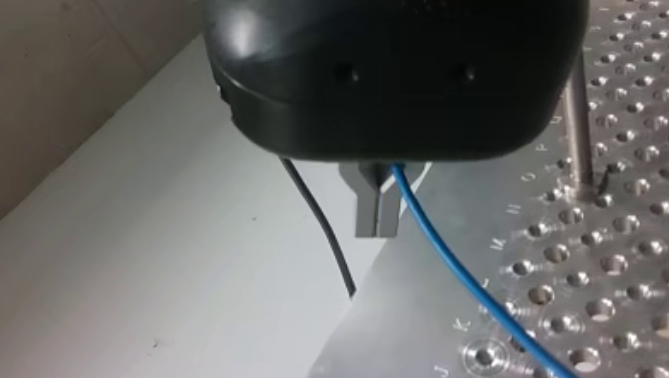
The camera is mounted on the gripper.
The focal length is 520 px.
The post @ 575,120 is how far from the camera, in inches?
Approximately 7.7 inches.
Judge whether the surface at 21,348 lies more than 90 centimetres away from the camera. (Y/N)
Y.
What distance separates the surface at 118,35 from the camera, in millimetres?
Approximately 2338 millimetres.
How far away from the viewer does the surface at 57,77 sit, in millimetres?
Approximately 2177 millimetres.
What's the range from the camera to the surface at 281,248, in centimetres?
Approximately 127.8 centimetres.
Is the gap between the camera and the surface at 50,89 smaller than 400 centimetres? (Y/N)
Y.
